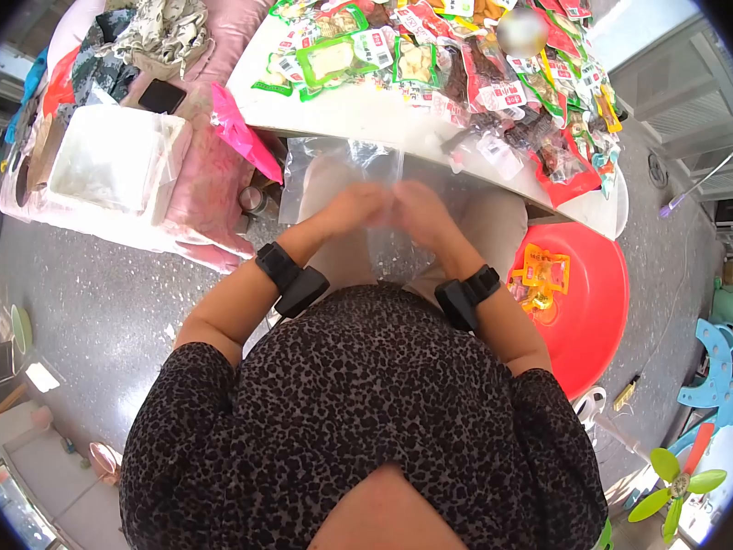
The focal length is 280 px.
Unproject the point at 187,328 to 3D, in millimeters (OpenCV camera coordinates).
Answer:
(-208, 62, 274)

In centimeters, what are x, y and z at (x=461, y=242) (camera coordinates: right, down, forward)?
(12.4, -4.2, 35.2)

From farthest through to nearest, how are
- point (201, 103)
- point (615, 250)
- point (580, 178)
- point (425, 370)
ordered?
point (615, 250) → point (201, 103) → point (580, 178) → point (425, 370)

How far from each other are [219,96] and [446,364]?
52.7 centimetres

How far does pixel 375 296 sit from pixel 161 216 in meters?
0.420

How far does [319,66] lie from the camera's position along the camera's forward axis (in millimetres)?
338

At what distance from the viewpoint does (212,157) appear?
0.481 metres

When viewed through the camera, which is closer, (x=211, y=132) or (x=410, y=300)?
(x=410, y=300)

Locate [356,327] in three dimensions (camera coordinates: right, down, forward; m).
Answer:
(-0.009, 0.048, 0.254)

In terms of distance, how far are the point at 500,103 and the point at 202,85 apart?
22.43 inches

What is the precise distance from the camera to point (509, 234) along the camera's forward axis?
426 mm

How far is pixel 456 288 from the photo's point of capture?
33.7cm

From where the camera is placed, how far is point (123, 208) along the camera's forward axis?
362 mm

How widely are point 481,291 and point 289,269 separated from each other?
0.244 m

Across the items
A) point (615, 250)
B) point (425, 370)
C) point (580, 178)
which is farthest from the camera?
point (615, 250)

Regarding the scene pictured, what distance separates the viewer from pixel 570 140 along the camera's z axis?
0.369 meters

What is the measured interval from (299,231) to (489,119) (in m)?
0.323

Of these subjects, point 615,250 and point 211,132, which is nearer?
point 211,132

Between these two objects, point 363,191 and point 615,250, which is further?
point 615,250

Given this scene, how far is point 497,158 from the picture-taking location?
375 mm

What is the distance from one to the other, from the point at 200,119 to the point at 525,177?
1.995 ft

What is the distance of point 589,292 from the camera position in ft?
2.789

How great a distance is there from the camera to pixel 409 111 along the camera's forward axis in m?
0.375
